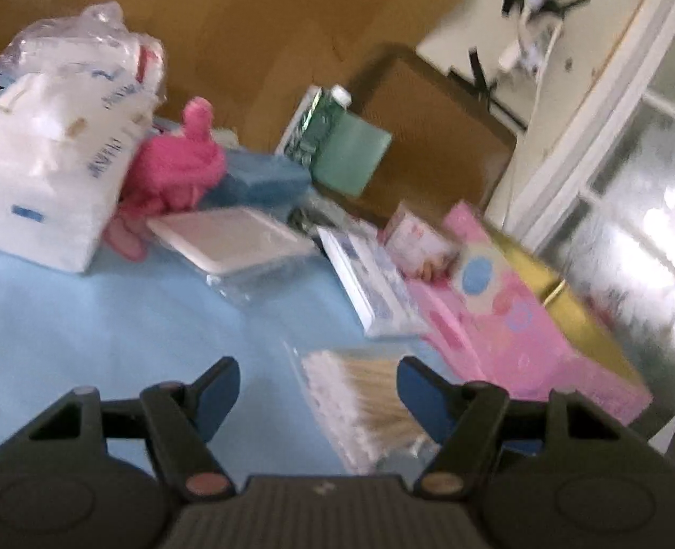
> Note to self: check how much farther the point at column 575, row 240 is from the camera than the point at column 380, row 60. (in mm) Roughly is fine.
About 208 millimeters
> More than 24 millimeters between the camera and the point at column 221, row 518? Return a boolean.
True
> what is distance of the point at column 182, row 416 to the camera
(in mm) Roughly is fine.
About 82 millimeters
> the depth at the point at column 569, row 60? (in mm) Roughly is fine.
About 606 millimeters
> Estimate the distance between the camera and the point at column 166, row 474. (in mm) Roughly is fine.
About 60 millimeters
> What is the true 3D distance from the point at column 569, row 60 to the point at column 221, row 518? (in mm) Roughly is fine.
About 865 millimeters
